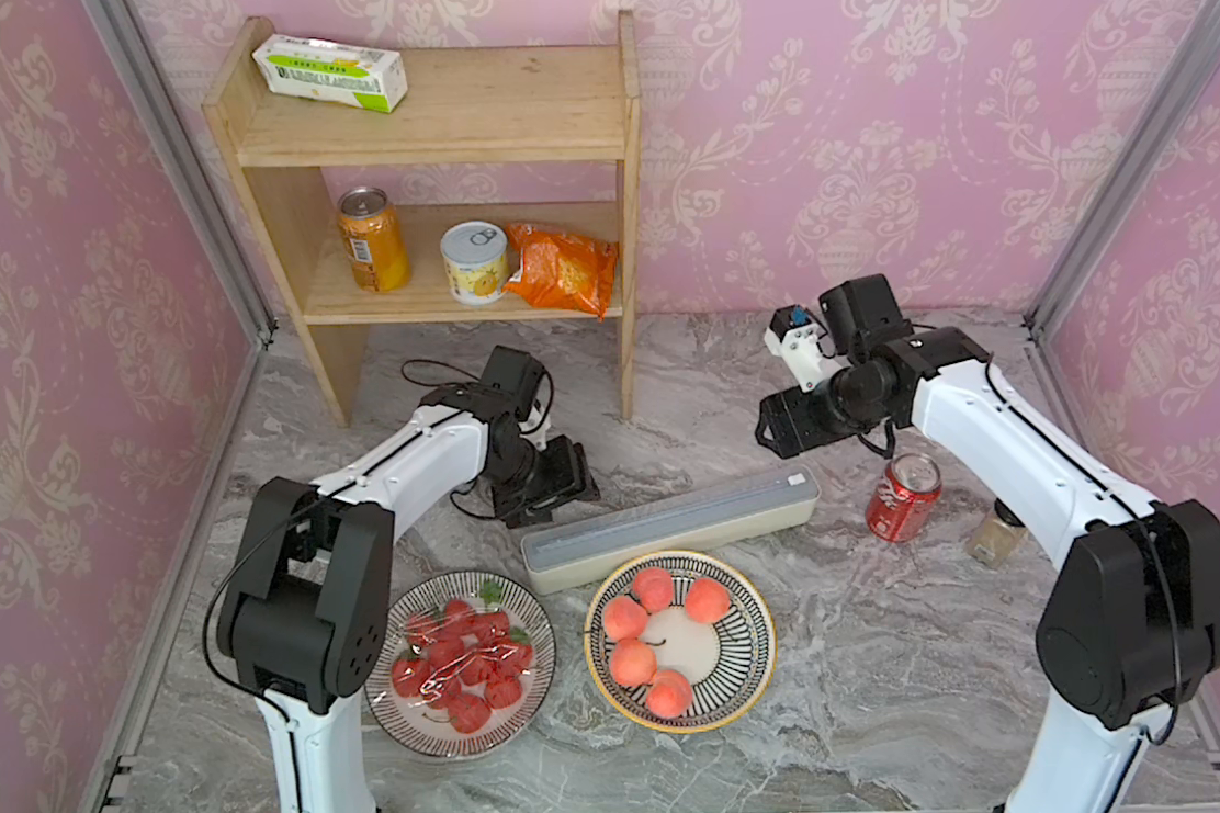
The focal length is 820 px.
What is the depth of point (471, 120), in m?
0.814
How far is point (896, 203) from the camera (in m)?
1.103
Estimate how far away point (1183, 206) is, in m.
0.978
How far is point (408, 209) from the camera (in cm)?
109.1
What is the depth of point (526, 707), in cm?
84.4
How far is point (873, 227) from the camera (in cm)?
113.7
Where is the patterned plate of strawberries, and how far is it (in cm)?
(475, 665), 85.2 cm
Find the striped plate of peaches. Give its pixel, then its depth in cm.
(680, 642), 90.6 cm
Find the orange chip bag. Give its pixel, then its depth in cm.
(552, 272), 92.2 cm
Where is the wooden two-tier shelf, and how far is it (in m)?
(543, 105), 0.834 m
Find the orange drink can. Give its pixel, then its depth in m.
(373, 233), 0.885 m
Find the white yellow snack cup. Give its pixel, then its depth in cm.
(475, 251), 92.5 cm
